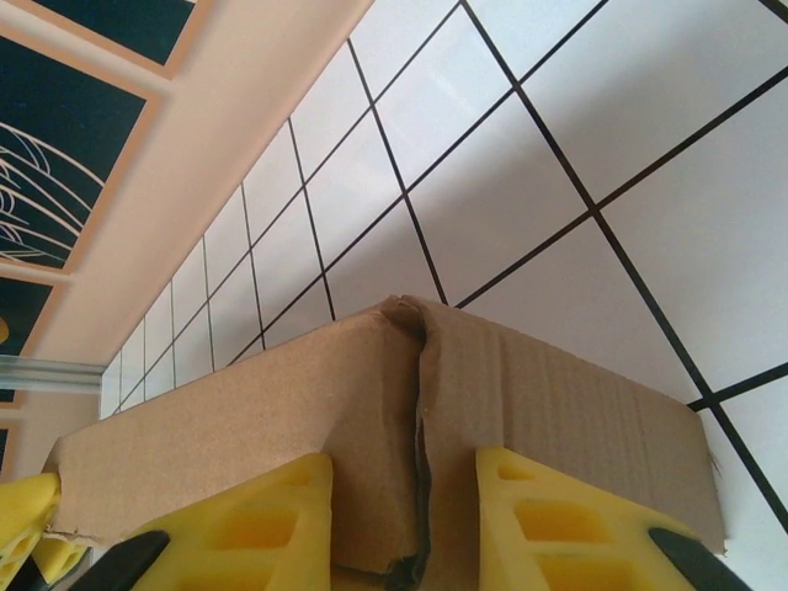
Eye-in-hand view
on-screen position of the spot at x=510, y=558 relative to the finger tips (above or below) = Below.
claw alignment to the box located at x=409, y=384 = Right 0.1 cm / up 1.8 cm.
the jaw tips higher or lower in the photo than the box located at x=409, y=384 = Lower.
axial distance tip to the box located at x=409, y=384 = 0.6 cm.
